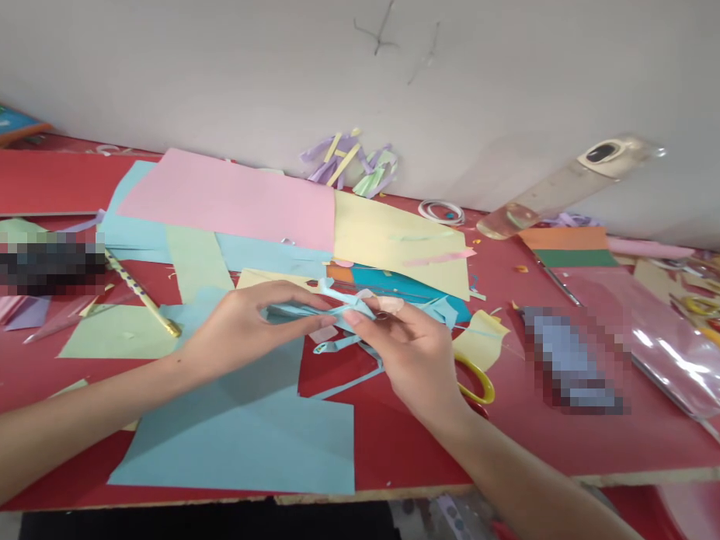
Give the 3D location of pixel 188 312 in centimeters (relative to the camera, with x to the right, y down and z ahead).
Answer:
(-18.2, 6.1, 22.6)

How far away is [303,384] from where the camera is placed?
234mm

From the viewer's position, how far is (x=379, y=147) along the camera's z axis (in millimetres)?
438

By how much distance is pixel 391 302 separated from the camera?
0.22m

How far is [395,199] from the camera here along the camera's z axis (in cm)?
54.4

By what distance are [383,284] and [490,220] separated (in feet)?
1.12

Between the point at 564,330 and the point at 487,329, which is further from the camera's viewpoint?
the point at 564,330

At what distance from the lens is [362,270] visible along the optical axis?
1.200ft

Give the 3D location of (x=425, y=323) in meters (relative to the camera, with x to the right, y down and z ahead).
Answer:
(0.051, 0.059, 0.220)

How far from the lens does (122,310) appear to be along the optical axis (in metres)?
0.20

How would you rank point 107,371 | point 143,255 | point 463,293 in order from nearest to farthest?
point 107,371, point 143,255, point 463,293

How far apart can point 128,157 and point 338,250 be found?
1.224 feet

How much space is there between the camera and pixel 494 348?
0.36m

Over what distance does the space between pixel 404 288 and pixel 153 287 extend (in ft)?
1.06

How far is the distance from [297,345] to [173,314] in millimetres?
141

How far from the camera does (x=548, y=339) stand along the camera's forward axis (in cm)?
43.1

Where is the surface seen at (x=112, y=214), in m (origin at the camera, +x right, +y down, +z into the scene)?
(-0.309, -0.094, 0.241)

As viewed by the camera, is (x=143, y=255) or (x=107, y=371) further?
(x=143, y=255)

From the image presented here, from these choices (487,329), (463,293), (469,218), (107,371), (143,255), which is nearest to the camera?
(107,371)

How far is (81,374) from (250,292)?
185mm

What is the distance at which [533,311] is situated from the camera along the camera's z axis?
43.2 centimetres

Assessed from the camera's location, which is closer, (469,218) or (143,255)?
(143,255)

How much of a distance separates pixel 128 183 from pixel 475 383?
561 mm
